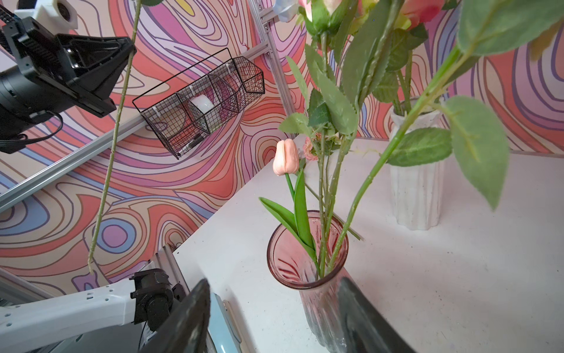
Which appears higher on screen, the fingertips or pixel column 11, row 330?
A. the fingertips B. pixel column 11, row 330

A

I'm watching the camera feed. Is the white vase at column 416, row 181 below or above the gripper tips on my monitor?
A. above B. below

A

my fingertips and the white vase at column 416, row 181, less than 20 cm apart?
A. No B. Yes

A

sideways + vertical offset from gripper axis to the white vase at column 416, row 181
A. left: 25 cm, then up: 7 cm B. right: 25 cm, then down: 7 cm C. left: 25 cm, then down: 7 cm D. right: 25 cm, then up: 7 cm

B

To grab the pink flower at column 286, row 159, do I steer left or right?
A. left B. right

B

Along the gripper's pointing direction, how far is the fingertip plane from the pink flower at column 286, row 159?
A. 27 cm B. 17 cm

B

